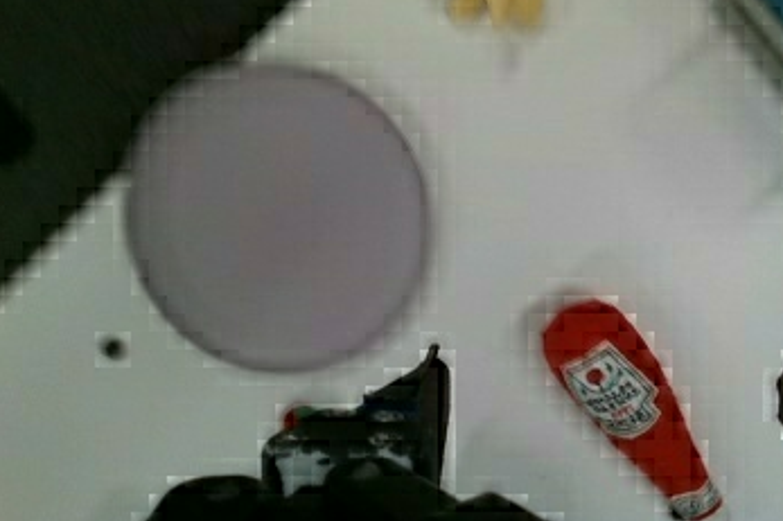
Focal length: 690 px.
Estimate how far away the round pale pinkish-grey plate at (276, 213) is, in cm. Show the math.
Physical size ≈ 23.9 cm
Edge pixels: (276, 66), (276, 368)
Apparent size = 368 - 66 = 302 px
Depth = focal length × physical size / apparent size = 690 × 23.9 / 302 = 54.6 cm
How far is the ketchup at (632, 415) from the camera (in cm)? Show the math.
Physical size ≈ 5.9 cm
Edge pixels: (608, 434), (670, 388)
Apparent size = √((670 - 608)² + (434 - 388)²) = 77 px
Depth = focal length × physical size / apparent size = 690 × 5.9 / 77 = 52.9 cm
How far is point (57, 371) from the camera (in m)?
0.560
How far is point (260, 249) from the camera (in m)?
0.552
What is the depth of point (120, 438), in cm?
56.4
